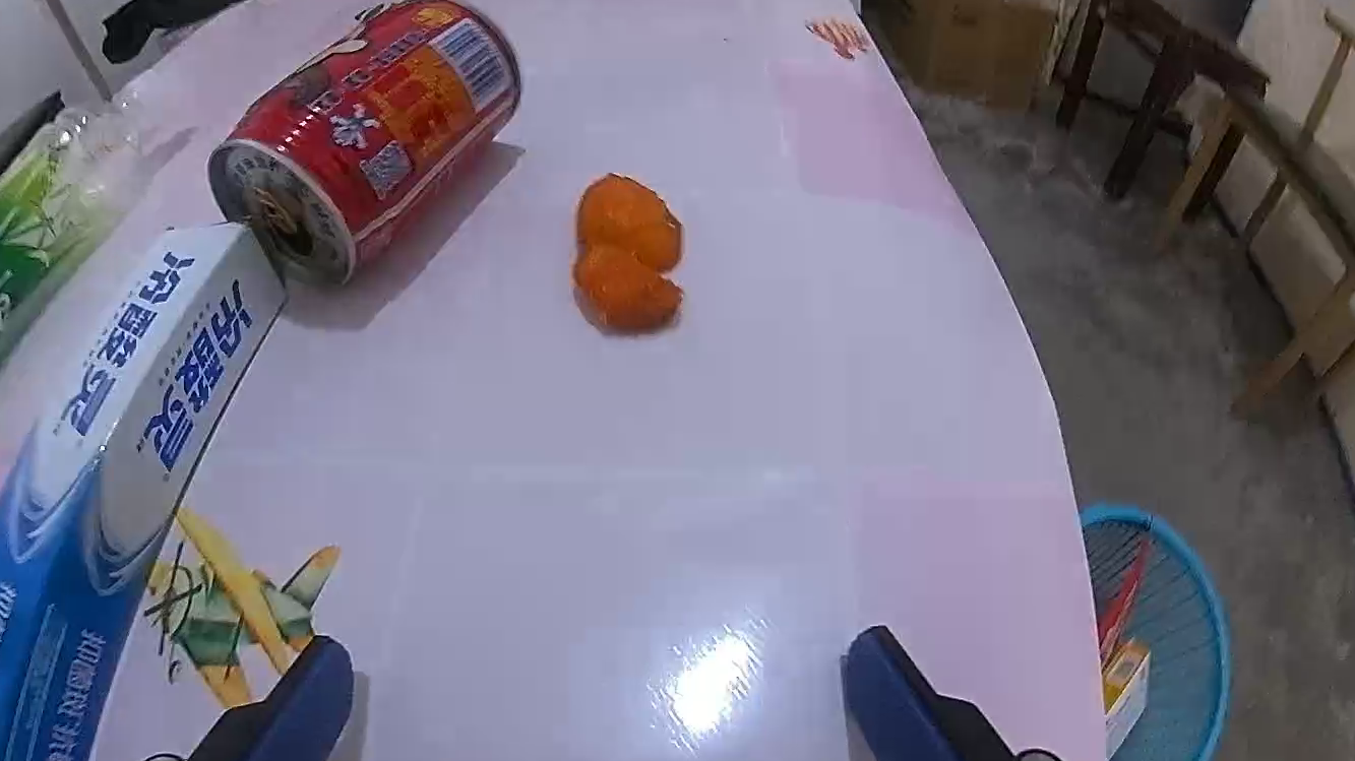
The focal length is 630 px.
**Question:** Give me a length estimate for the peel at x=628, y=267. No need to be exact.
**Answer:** Around 3 centimetres

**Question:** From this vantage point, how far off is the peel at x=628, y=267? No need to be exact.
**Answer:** Around 16 centimetres

